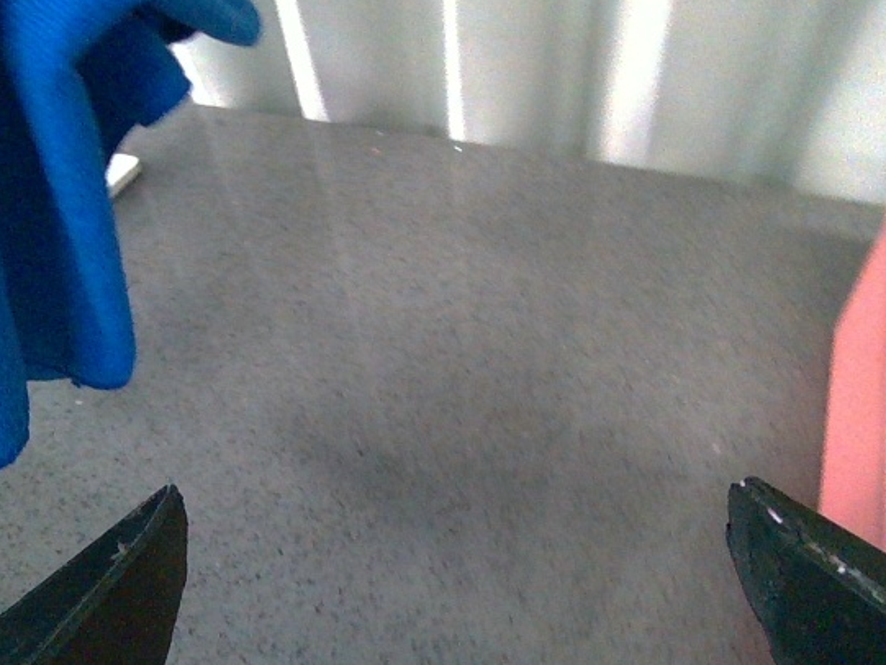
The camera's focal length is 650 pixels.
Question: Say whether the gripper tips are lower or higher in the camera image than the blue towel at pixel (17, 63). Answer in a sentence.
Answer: The gripper tips are lower in the camera image.

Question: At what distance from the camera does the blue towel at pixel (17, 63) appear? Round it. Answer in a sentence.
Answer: The blue towel lies at roughly 5 inches from the camera.

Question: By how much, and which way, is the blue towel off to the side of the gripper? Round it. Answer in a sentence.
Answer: The lateral move that lines the hand up with the blue towel is 3 inches left.

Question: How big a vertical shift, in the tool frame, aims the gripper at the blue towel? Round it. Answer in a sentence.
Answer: To line the gripper up with the blue towel in its own frame, it must move 2 inches up.

